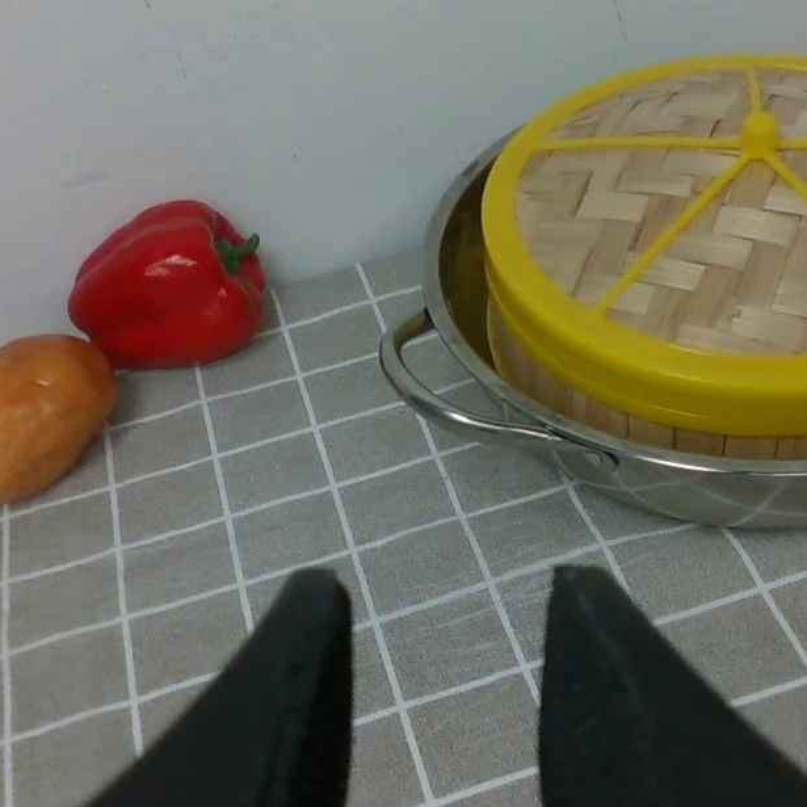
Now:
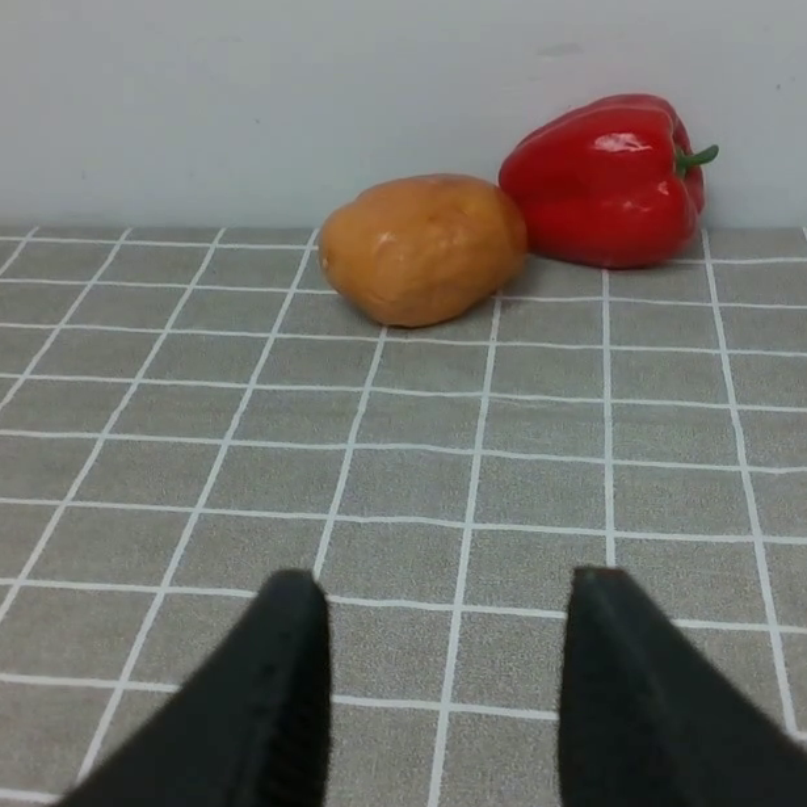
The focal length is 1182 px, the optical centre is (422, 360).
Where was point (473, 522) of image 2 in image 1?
[137, 696]
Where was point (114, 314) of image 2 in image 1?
out of view
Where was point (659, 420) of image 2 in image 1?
[274, 524]
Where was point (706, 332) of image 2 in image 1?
[297, 410]
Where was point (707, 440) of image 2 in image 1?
[319, 531]
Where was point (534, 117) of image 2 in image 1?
[83, 242]
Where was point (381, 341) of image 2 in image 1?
[5, 520]
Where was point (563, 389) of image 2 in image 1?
[187, 517]
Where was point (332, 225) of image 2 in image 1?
out of view
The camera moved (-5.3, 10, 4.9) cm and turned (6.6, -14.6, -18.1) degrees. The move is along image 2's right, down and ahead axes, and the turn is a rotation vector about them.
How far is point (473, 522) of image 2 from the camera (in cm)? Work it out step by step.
Match in image 1: (137, 696)
Lens distortion: small
Corrected for the turn = (137, 696) rotated by (-6.6, 14.6, 18.1) degrees = (324, 771)
Parallax in y = 771 - 522 = 249 px
Pixels from centre = 771 - 360 = 411 px
Depth = (focal length × move down - pixels from centre × move ahead) / parallax = (1182 × 10 - 411 × 4.9) / 249 = (11820 - 2013.9) / 249 = 9806.1 / 249 = 39.4 cm
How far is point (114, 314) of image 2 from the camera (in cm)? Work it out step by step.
Match in image 1: out of view, so can't triangulate
Depth ≈ 52.3 cm
